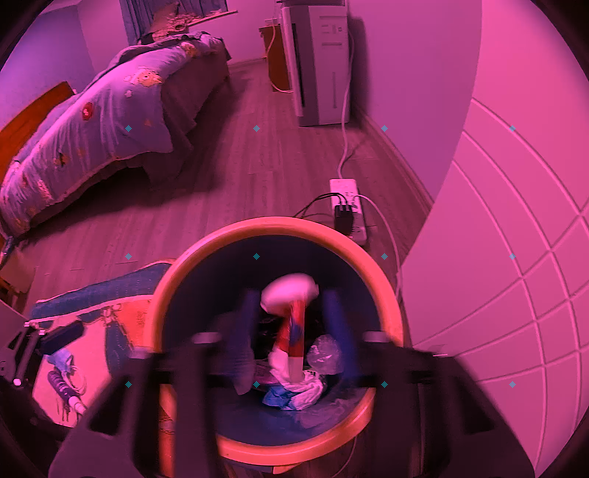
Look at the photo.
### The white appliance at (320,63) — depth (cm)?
68.0 centimeters

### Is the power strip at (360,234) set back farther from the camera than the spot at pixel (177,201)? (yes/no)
no

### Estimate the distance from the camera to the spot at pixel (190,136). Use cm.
103.7 centimeters

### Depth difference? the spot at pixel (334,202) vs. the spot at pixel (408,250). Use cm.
8.4 centimeters

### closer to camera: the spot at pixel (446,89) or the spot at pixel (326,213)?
the spot at pixel (446,89)

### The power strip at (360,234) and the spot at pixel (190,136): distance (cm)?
103.0 centimeters

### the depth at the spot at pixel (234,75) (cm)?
188.1 centimeters

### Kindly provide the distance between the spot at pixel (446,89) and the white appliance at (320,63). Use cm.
56.4 centimeters

